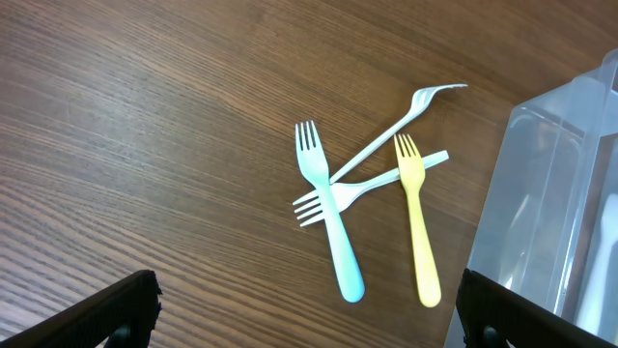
> Report the depth value at the blue fork at (328,222).
1) 7 inches
2) 10 inches
2
> How far away does the point at (412,101) sit from the point where this was shot?
1) 20 inches
2) 12 inches
2
> i need the depth for the yellow fork at (416,227)
1) 6 inches
2) 11 inches
2
> From the camera's point of view, is the point at (97,213) more than 20 inches away?
1) No
2) Yes
1
